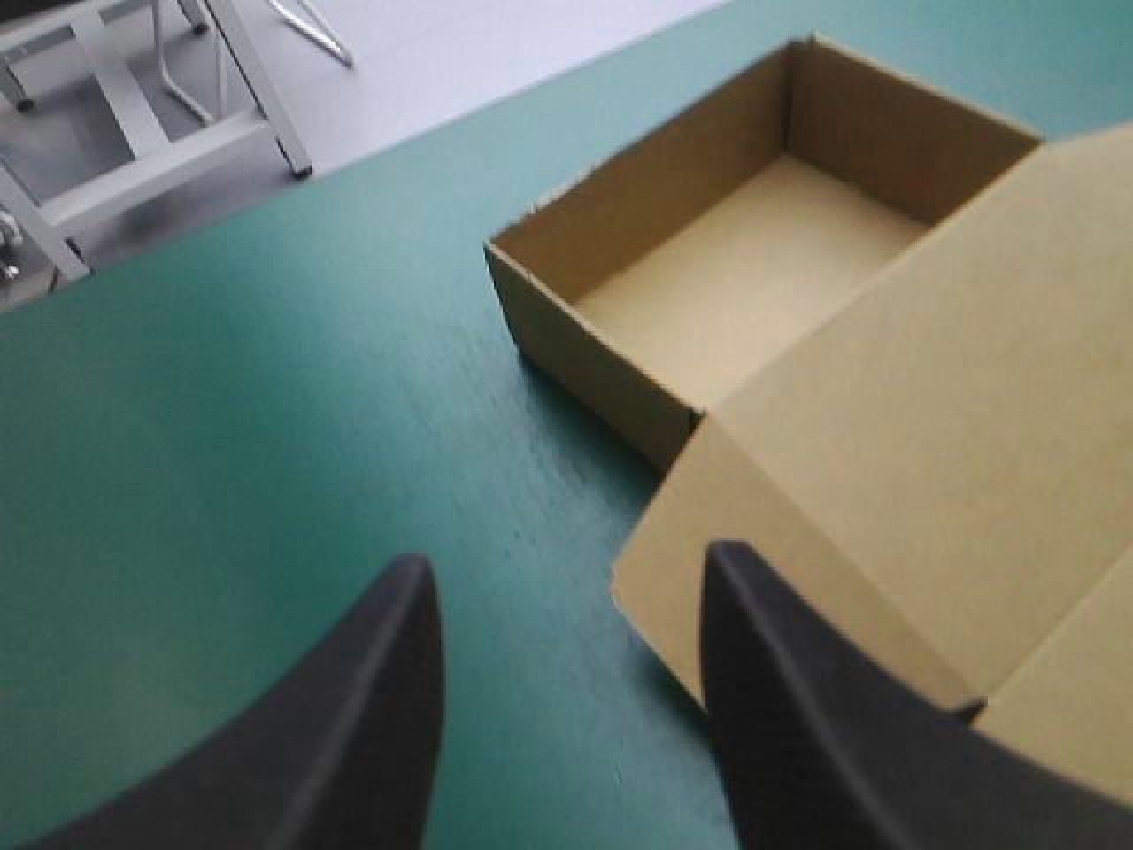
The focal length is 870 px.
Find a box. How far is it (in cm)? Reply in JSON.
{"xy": [655, 284], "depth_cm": 63.5}
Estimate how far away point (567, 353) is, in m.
0.537
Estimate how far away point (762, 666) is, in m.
0.089
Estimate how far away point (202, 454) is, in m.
0.611
